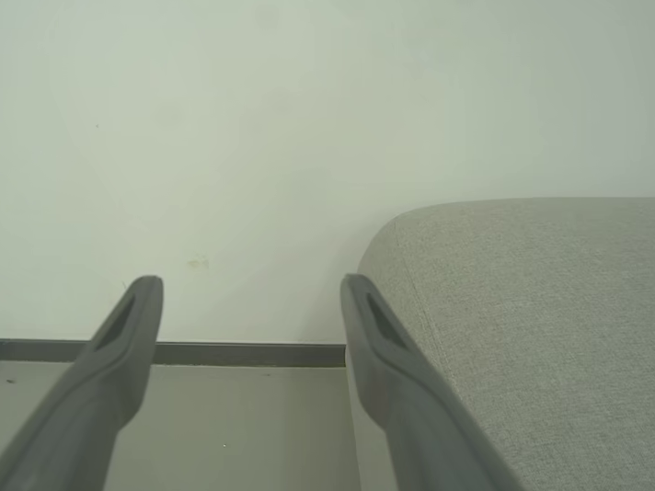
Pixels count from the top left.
i need the depth for point (350, 263)
Tell me briefly. Roughly 69.4 cm from the viewpoint.
Which is further off, point (419, 403) or point (283, 470)? Tell me briefly. Point (283, 470) sits farther back.
which one closer to camera, point (140, 459) or point (208, 370)? Tell me briefly. Point (140, 459) is closest.
Is the camera more than 70 cm away from point (58, 80)? Write 1 for yes and 0 for no. 0
From the camera, how far is point (264, 80)? Tell me briefly. 56.9 cm, roughly.
Length of the straight line joining point (208, 370) and point (350, 263)? Tell me briefly. About 32.6 cm, straight-line.
